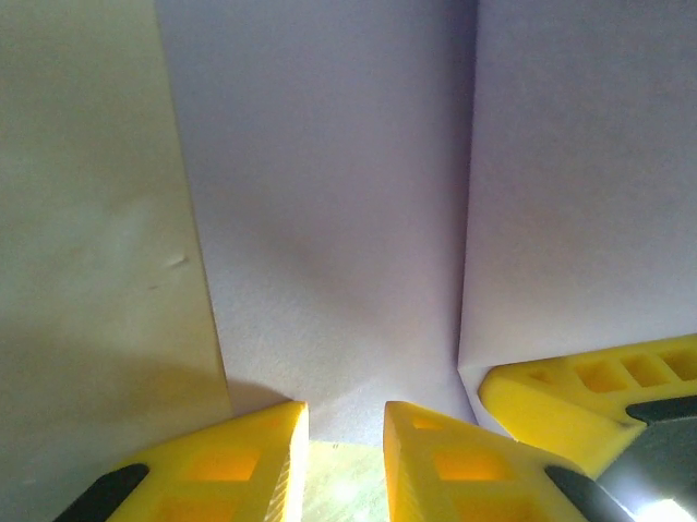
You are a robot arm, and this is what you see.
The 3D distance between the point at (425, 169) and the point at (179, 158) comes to 4.8 centimetres.
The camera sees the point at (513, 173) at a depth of 9.4 centimetres.
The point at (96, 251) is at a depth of 5.1 centimetres.
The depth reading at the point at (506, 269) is 10.9 centimetres.
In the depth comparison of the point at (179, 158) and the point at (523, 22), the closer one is the point at (179, 158).
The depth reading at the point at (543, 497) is 5.8 centimetres.
